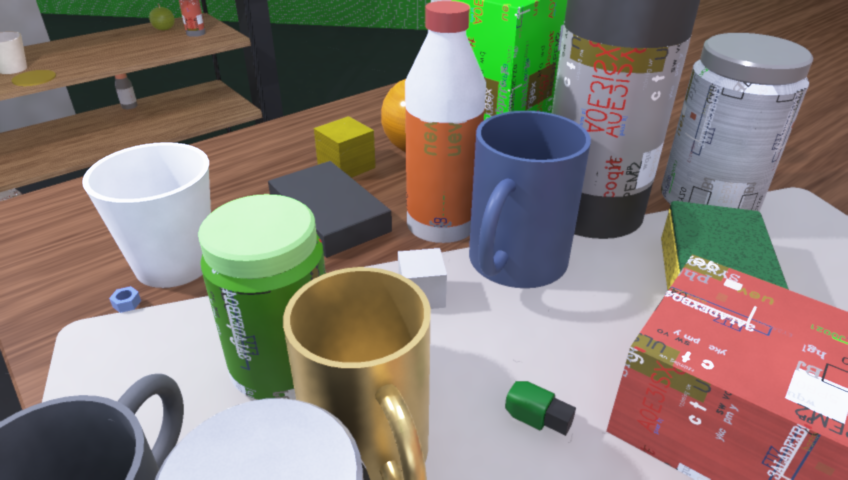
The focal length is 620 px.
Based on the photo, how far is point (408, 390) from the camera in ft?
0.920

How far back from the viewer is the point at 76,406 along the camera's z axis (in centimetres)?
27.0

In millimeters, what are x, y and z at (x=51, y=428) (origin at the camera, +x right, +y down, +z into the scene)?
(-164, 83, 273)

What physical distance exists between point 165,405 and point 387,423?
0.117 m

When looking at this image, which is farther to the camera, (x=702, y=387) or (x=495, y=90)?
(x=495, y=90)

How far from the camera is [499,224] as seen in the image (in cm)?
42.6

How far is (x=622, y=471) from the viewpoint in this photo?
1.084ft

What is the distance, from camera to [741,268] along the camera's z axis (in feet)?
1.351

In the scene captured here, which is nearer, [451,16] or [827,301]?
[451,16]

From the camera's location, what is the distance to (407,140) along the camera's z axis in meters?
0.468

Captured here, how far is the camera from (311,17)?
3.149 meters

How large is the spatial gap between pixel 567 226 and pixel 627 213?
8.5 centimetres

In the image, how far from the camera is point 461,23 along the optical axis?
41.4 centimetres

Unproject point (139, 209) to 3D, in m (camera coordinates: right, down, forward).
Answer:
(-0.183, -0.020, 0.400)

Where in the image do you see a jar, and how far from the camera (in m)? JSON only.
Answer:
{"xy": [736, 120], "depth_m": 0.461}

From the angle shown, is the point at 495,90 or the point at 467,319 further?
the point at 495,90

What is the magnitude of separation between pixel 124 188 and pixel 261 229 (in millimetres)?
195

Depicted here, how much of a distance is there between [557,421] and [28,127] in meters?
1.839

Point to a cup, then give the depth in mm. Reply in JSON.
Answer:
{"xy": [159, 220], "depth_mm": 411}
